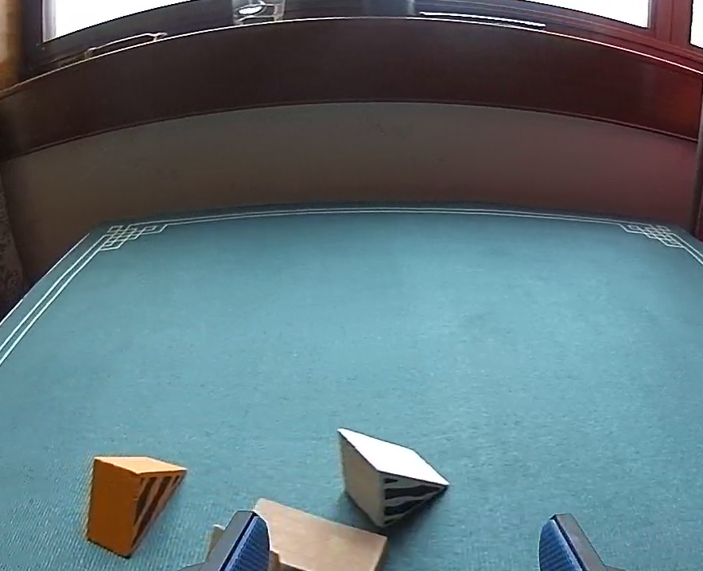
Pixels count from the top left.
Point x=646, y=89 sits 55.7cm from the camera.
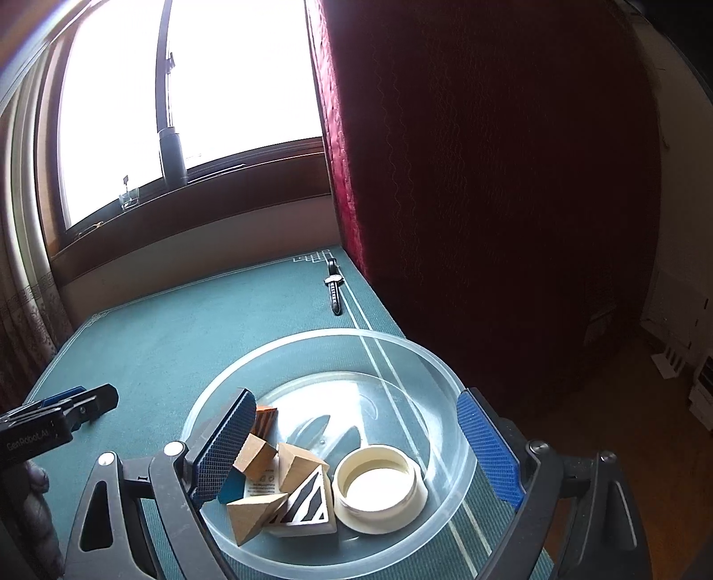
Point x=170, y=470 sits 5.4cm from the camera.
